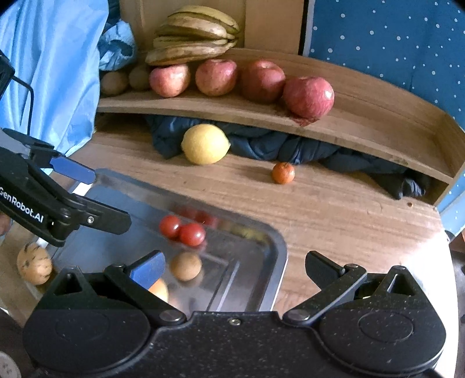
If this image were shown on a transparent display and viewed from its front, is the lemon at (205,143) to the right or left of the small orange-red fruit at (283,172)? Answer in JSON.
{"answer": "left"}
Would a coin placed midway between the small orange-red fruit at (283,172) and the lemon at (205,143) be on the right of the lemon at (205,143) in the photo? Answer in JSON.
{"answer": "yes"}
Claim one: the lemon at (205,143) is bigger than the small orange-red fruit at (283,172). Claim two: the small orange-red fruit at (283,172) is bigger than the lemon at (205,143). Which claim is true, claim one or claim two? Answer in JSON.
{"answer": "claim one"}
